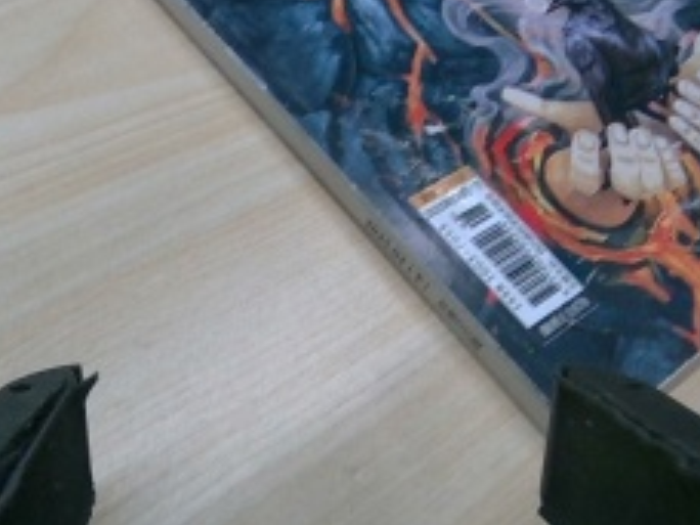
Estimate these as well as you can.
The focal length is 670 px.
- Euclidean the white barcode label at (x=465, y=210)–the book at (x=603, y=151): 4.8 centimeters.
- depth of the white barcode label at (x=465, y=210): 15.3 centimeters.
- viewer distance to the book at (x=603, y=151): 16.9 centimeters.
